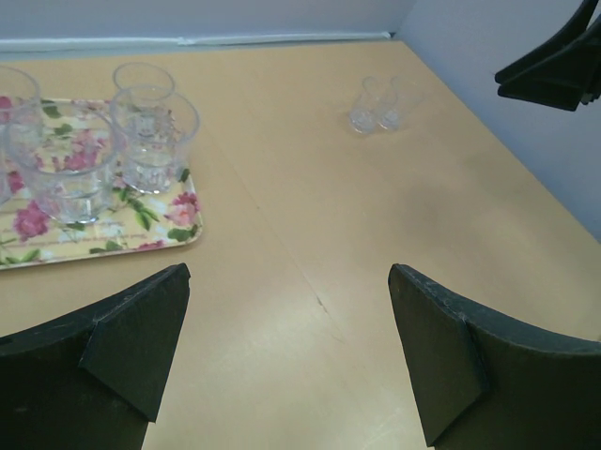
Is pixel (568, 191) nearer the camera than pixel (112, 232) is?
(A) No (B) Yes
A
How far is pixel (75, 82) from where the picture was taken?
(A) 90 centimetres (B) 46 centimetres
B
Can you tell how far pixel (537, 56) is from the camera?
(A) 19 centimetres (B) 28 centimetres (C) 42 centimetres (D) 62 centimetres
C
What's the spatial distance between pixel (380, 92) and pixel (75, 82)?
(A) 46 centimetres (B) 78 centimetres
A
